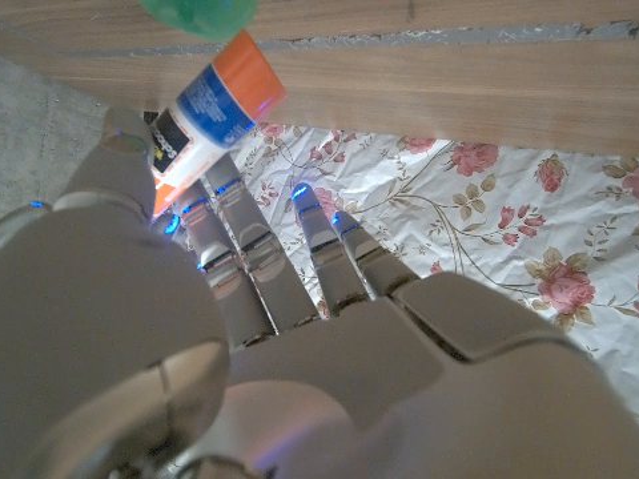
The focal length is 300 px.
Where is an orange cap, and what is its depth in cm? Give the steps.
Pixel: (242, 67)
Endpoints: (229, 89), (267, 64)
Apparent size = sqrt((267 - 229)**2 + (89 - 64)**2) = 45 px
Real size ~ 1.6 cm
Depth = focal length * real size / apparent size = 300 * 1.6 / 45 = 10.7 cm
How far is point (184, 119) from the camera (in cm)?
11.1
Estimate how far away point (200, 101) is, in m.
0.109
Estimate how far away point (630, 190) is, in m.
0.378
